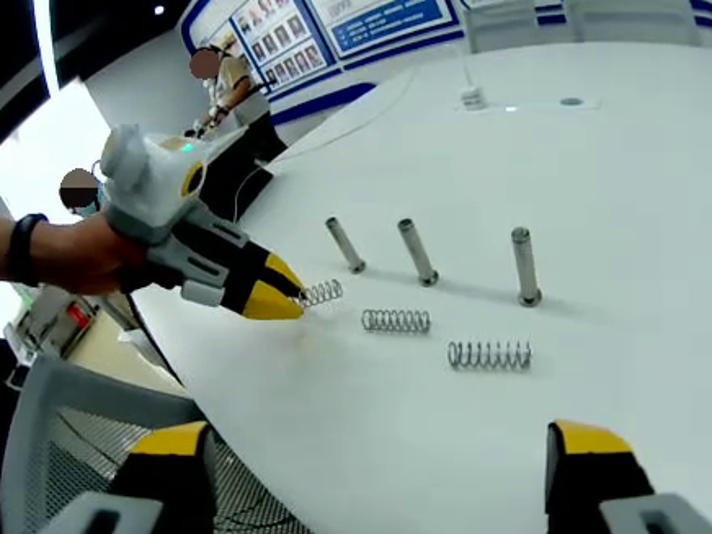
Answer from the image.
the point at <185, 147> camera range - 20.8 centimeters
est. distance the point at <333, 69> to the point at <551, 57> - 252.1 centimeters
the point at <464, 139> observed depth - 44.7 centimeters
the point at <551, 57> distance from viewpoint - 63.4 centimeters
